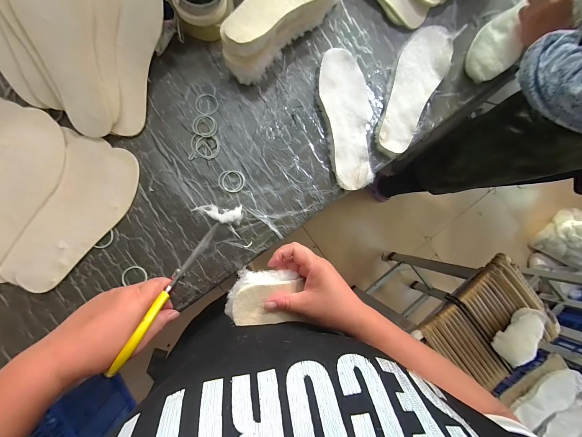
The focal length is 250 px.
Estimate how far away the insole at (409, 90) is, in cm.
48.5
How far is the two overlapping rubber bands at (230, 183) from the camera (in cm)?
46.2
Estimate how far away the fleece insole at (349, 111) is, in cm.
47.5
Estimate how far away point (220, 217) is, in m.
0.440
